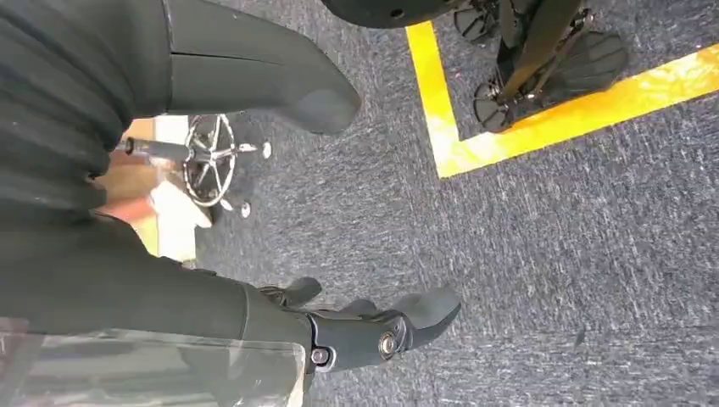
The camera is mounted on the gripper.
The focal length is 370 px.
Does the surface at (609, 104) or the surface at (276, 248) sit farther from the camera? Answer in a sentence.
Comparing how far the surface at (609, 104) and the surface at (276, 248) are from the camera, the farther is the surface at (276, 248).

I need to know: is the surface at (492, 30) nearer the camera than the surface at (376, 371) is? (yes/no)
Yes

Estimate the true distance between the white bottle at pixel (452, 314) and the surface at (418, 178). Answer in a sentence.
The camera can't see the white bottle from here.

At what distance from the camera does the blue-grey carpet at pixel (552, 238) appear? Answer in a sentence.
Measured from the camera, the blue-grey carpet at pixel (552, 238) is 63.6cm away.

